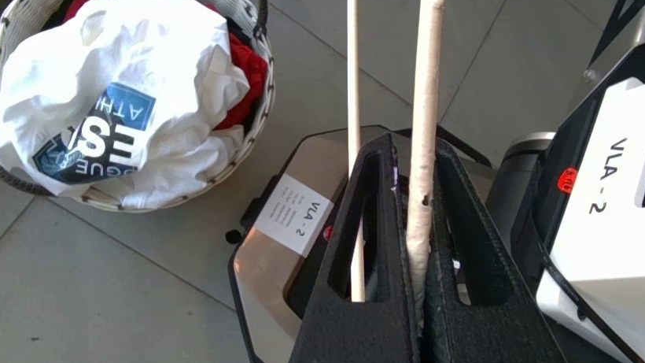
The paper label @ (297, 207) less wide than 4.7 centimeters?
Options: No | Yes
No
